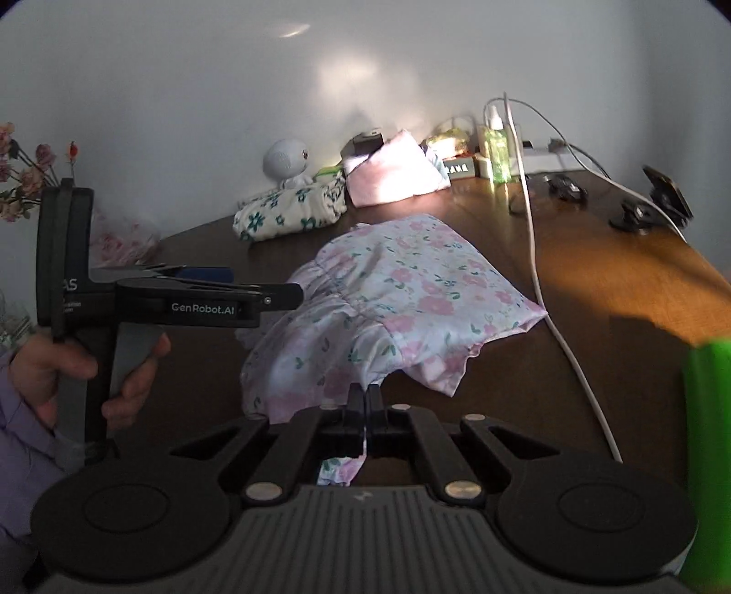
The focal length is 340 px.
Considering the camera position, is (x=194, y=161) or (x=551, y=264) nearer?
(x=551, y=264)

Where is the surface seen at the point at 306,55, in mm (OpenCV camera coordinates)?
(-114, -492, 510)

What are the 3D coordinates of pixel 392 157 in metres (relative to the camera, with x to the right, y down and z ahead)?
(0.041, -0.242, 0.495)

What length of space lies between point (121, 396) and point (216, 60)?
683 millimetres

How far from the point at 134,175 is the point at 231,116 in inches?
13.14

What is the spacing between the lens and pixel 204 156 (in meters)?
0.66

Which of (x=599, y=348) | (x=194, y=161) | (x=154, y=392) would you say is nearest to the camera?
(x=599, y=348)

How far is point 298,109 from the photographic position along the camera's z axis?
585 millimetres

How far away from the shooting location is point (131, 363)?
18.2 centimetres

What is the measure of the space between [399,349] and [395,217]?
327 millimetres

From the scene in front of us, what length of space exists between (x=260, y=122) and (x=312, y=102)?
0.396ft

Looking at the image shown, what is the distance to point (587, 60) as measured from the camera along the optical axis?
0.42 meters

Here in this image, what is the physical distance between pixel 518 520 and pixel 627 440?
165 mm

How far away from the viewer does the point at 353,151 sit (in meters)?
0.61

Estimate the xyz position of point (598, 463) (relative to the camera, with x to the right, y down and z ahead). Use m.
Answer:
(0.051, 0.033, 0.056)

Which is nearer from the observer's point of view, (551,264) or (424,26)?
(551,264)

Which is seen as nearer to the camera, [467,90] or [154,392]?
[154,392]

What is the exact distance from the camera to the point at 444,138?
1.805 feet

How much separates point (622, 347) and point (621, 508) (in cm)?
20.8

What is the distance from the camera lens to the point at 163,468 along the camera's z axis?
5.6 centimetres

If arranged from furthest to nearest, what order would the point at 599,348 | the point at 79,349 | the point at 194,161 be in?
1. the point at 194,161
2. the point at 599,348
3. the point at 79,349

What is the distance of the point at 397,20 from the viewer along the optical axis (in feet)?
1.48

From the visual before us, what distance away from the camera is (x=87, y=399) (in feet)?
0.52
